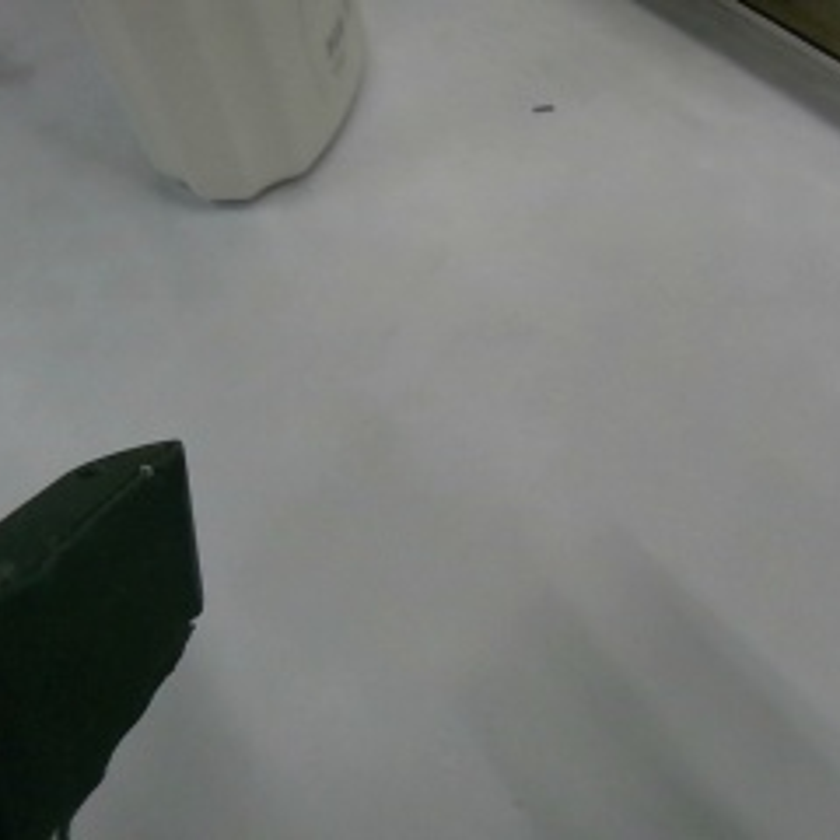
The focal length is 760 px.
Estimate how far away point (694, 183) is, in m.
0.194
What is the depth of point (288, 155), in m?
0.187
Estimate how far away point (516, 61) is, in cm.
22.0
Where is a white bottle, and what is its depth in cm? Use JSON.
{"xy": [232, 71], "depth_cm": 16.4}
